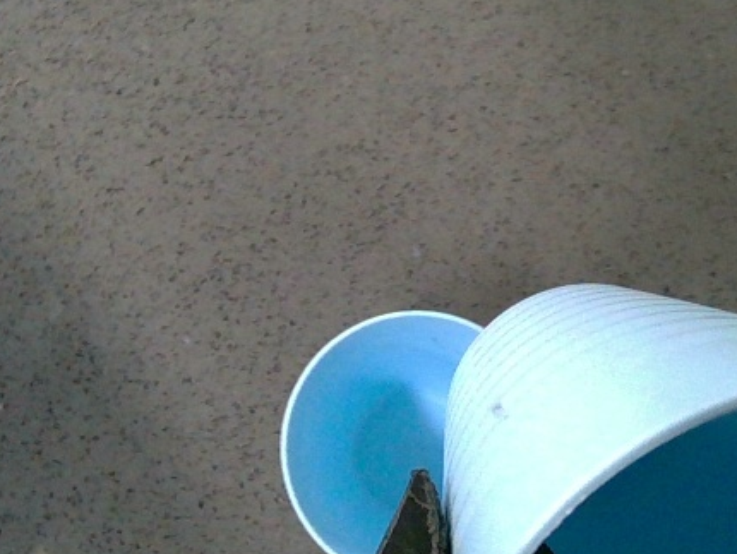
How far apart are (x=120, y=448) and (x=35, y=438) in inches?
1.35

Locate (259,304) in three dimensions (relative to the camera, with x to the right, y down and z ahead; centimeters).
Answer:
(-4.4, 1.1, 27.9)

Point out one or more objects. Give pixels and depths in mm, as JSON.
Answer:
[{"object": "held cup", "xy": [616, 412], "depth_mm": 71}]

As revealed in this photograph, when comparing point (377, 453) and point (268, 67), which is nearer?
point (377, 453)

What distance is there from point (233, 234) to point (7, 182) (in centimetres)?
10.0

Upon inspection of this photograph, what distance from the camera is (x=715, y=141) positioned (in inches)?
11.73

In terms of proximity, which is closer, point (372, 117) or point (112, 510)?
point (112, 510)

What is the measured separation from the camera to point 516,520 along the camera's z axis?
6.9 cm

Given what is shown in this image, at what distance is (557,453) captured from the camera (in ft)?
0.239

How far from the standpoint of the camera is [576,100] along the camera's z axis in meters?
0.305

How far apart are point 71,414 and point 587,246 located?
21.9cm

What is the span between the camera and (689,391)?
0.218 feet

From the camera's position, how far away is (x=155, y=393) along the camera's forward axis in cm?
26.9

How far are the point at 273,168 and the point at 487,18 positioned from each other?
121 millimetres

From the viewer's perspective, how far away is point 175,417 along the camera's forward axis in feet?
0.872

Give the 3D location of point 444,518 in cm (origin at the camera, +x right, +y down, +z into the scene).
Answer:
(1.0, 3.3, 8.9)

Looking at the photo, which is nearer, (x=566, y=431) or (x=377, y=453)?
(x=566, y=431)

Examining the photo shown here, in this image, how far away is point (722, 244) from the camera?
28.3 cm
